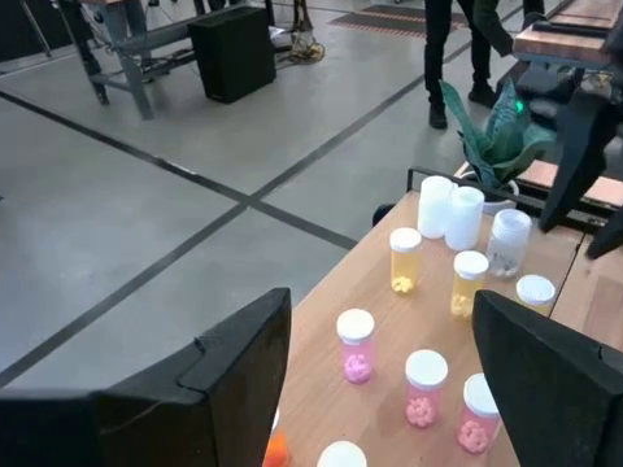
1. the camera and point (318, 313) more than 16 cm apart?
yes
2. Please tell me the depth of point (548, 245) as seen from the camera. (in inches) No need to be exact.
roughly 16 in
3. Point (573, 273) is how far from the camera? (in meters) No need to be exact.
roughly 0.57 m
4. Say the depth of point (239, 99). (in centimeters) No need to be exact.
roughly 348 cm
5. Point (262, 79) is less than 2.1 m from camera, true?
no
